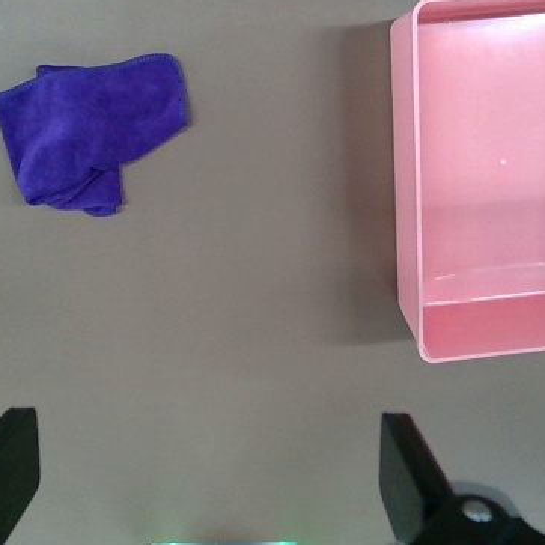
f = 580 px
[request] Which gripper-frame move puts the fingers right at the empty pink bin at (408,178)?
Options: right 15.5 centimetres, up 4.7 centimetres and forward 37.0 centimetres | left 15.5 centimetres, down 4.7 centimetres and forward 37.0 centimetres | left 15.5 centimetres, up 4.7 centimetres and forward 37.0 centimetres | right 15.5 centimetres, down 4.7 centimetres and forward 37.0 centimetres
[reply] right 15.5 centimetres, up 4.7 centimetres and forward 37.0 centimetres
